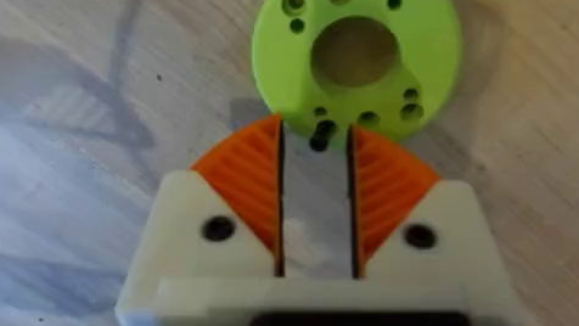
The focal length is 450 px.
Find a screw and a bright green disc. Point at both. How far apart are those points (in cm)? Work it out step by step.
Screw: pixel (321, 134), depth ≈ 20.3 cm
Bright green disc: pixel (431, 40), depth ≈ 18.1 cm
Difference across the image ≈ 5.9 cm
Depth difference = 20.3 - 18.1 = 2.2 cm
Straight-line distance = √(difference across the image² + depth difference²) = √(5.9² + 2.2²) = 6.3 cm
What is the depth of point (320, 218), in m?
0.244
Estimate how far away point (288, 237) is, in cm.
25.1
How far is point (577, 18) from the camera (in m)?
0.192
